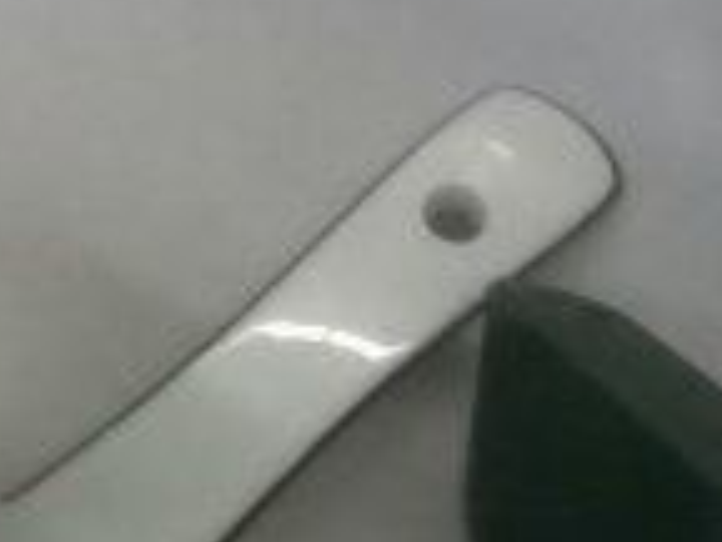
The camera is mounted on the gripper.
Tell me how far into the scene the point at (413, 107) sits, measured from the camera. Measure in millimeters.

Roughly 125 mm.

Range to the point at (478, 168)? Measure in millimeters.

Roughly 123 mm.

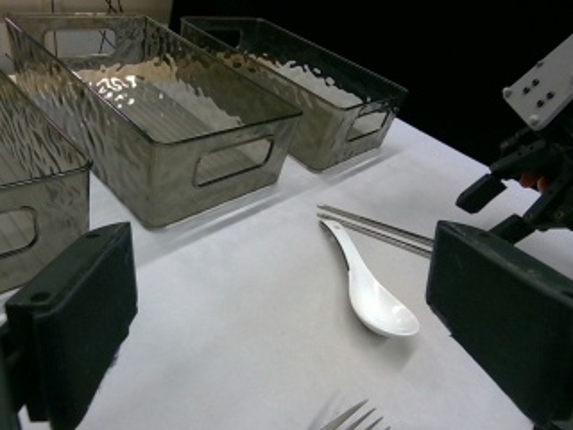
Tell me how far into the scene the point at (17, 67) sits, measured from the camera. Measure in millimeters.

Roughly 365 mm.

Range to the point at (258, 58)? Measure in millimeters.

Roughly 610 mm.

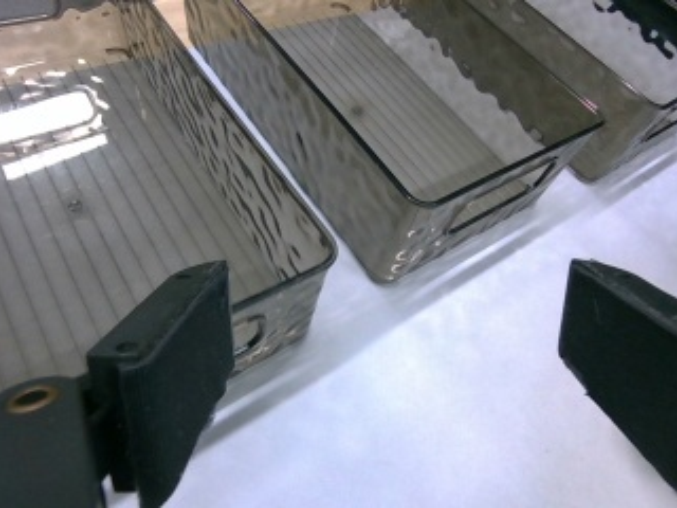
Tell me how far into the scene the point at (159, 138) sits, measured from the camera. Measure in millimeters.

Roughly 297 mm.

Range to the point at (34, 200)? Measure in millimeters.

Roughly 259 mm.

